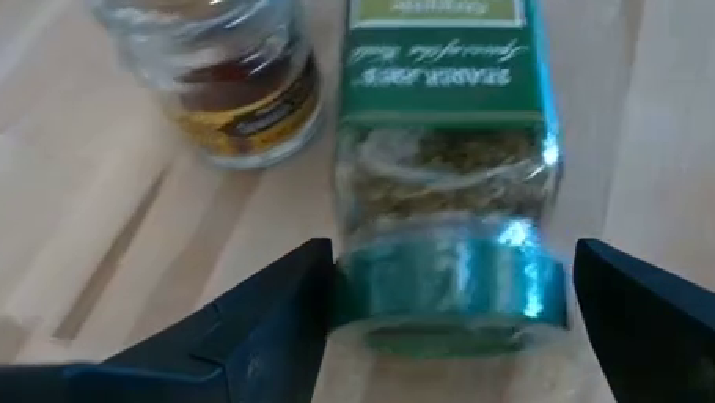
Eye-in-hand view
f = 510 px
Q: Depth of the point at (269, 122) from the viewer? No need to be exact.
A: It's about 12 cm away.
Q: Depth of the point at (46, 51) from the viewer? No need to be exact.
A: It's about 16 cm away.
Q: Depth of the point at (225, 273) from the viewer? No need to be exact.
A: It's about 13 cm away.
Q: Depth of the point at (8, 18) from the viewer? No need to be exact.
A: It's about 17 cm away.
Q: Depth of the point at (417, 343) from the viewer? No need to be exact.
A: It's about 10 cm away.
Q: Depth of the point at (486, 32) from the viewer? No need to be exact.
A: It's about 10 cm away.
